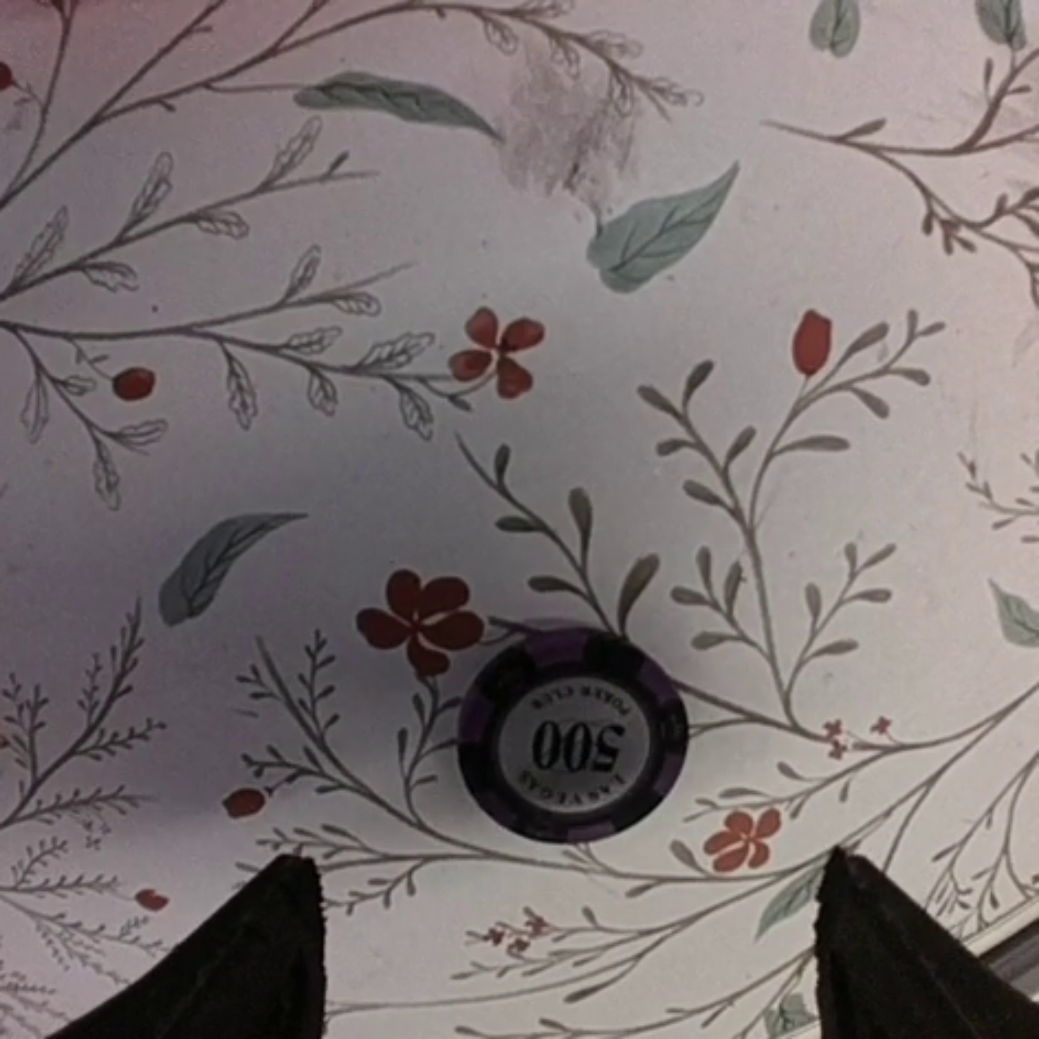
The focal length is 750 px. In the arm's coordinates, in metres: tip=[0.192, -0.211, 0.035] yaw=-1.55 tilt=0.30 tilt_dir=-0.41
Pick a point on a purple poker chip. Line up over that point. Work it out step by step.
Purple poker chip: pixel (571, 727)
Going straight down, the gripper lands at: (547, 790)
Error right in the picture: about 0.004 m
Error up in the picture: about 0.012 m
Picture right, in the arm's axes = (cos(yaw), sin(yaw)) = (cos(-1.55), sin(-1.55)) = (0.021, -1.000)
Picture up, in the arm's axes = (-sin(yaw), cos(yaw)) = (1.000, 0.021)
Move = error right * picture right + error up * picture up = 0.004 * (0.021, -1.000) + 0.012 * (1.000, 0.021) = (0.012, -0.004) m
New position = tip + move = (0.192, -0.211) + (0.012, -0.004) = (0.204, -0.215) m
Length of the move = sqrt(0.012^2 + (-0.004)^2) = 0.013 m
Lined up to begin with (within 0.02 m)? 0.013 < 0.02, so yes
